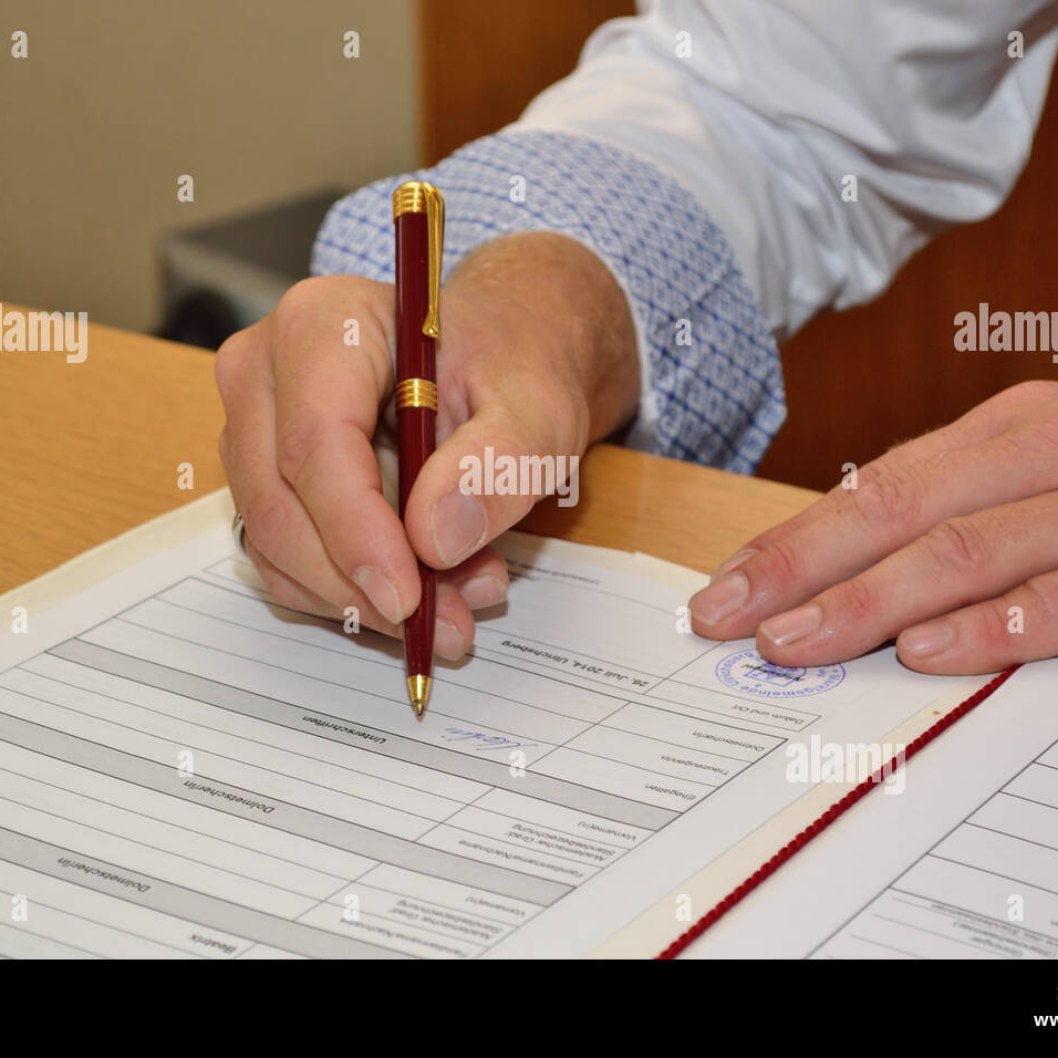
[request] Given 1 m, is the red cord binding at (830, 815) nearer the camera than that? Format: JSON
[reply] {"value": true}
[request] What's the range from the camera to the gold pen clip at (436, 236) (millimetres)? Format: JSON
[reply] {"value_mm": 577}
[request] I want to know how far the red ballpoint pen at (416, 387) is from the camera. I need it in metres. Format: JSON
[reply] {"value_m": 0.561}
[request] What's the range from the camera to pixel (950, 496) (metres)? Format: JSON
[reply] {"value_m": 0.573}
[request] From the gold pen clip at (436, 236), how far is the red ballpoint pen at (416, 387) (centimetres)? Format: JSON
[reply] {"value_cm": 4.4}
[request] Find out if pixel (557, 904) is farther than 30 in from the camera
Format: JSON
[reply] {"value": false}
